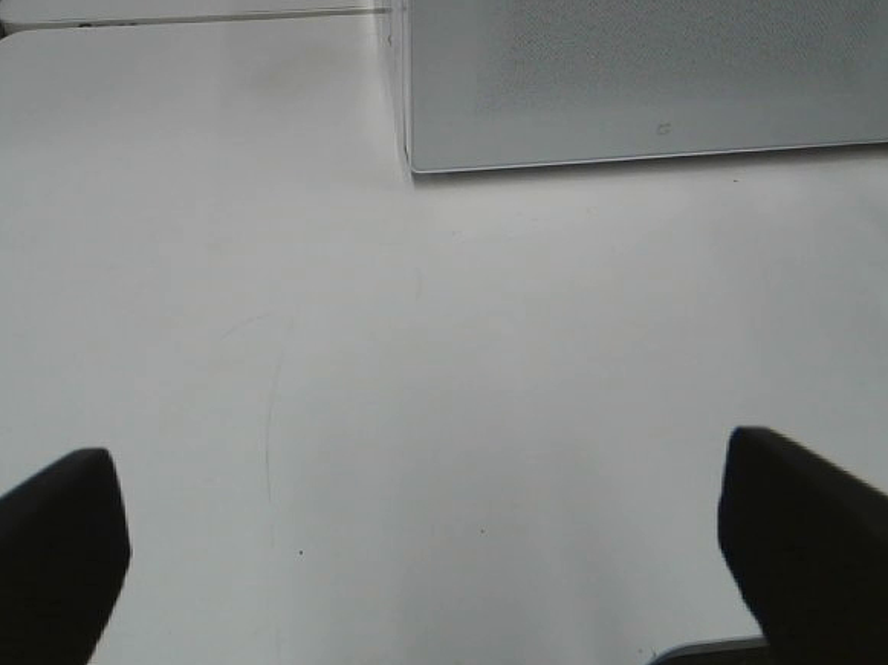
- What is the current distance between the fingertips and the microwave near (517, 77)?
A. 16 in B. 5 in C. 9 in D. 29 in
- A.
